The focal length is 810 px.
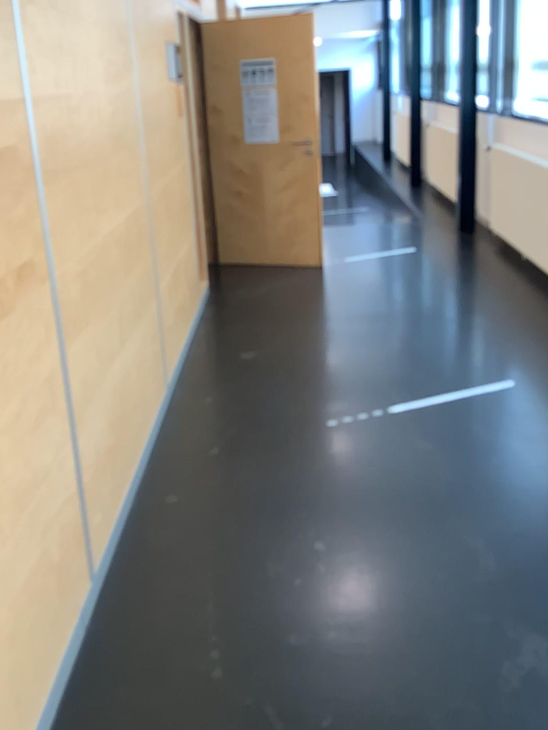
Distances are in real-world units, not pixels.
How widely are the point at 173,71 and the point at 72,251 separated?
2686mm

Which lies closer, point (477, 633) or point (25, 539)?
point (25, 539)

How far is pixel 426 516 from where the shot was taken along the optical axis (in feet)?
9.76

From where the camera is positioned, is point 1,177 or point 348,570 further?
point 348,570

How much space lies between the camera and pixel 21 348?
2.02 meters

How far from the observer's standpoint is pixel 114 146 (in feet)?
10.1

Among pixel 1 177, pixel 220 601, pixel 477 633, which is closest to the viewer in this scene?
pixel 1 177

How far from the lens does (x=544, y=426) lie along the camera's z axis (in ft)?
11.9

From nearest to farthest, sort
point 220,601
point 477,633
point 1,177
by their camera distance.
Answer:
point 1,177 < point 477,633 < point 220,601

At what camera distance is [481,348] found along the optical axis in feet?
14.9

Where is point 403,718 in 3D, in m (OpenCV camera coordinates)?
(0.32, 0.88, 2.11)

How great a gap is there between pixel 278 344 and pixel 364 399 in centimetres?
93

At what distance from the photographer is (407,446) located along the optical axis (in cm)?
350

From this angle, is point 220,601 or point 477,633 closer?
point 477,633

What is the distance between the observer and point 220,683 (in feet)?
7.40

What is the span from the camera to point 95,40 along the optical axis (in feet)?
9.28

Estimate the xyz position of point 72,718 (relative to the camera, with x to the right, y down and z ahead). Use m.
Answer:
(-0.52, 0.91, 2.15)

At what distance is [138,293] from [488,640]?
6.39 feet

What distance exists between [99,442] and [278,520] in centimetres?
73

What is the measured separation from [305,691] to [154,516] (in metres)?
1.06

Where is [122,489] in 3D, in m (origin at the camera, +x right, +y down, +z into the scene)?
(-0.57, 0.47, 3.10)

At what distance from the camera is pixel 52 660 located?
2215 millimetres

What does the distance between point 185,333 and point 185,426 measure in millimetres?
1000
